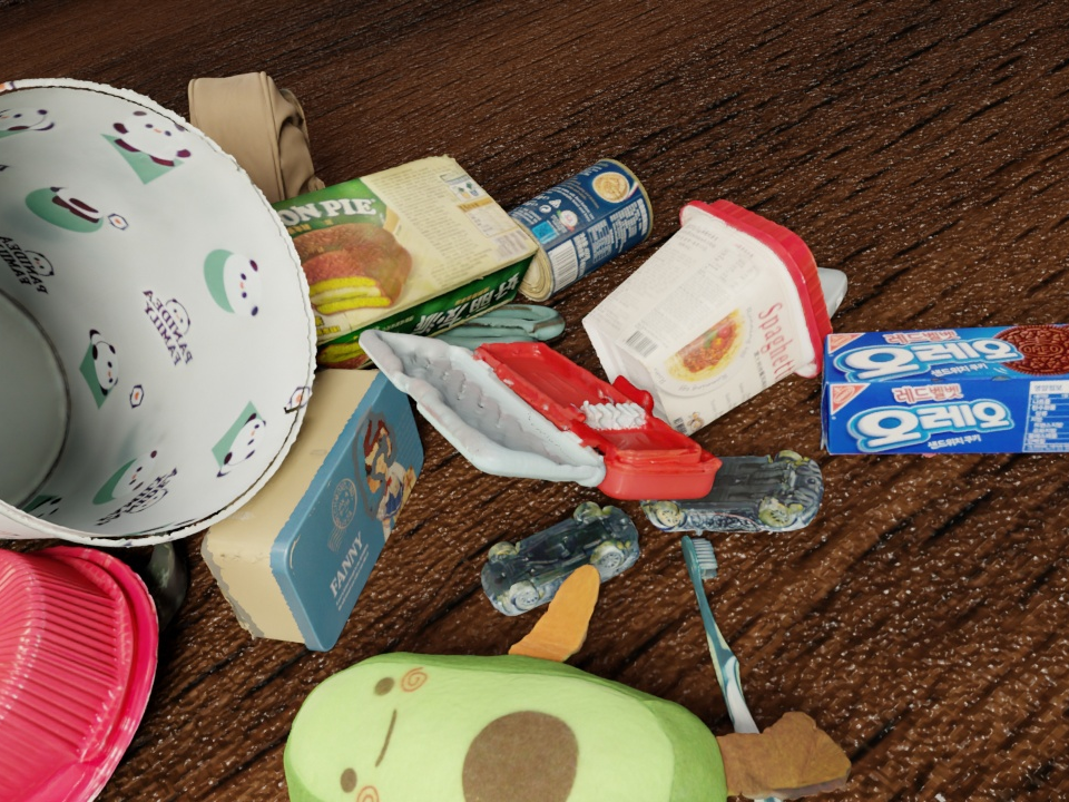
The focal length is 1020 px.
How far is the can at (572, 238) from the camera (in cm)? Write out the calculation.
Edges: (520, 288), (651, 206)
True span ~ 12.4 cm
Span in pixels = sqrt((651 - 520)**2 + (288 - 206)**2) = 155 px
Distance from the camera = focal length * true span / span in pixels = 1020 * 12.4 / 155 = 81.6 cm
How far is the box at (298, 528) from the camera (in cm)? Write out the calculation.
Edges: (379, 374), (248, 632)
True span ~ 17.1 cm
Span in pixels = sqrt((379 - 248)**2 + (632 - 374)**2) = 289 px
Distance from the camera = focal length * true span / span in pixels = 1020 * 17.1 / 289 = 60.4 cm
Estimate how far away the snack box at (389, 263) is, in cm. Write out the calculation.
Edges: (311, 305), (534, 241)
True span ~ 16.3 cm
Span in pixels = sqrt((534 - 311)**2 + (305 - 241)**2) = 232 px
Distance from the camera = focal length * true span / span in pixels = 1020 * 16.3 / 232 = 71.7 cm
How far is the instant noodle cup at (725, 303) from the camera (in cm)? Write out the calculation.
Edges: (807, 246), (656, 415)
True span ~ 14.6 cm
Span in pixels = sqrt((807 - 656)**2 + (415 - 246)**2) = 227 px
Distance from the camera = focal length * true span / span in pixels = 1020 * 14.6 / 227 = 65.6 cm
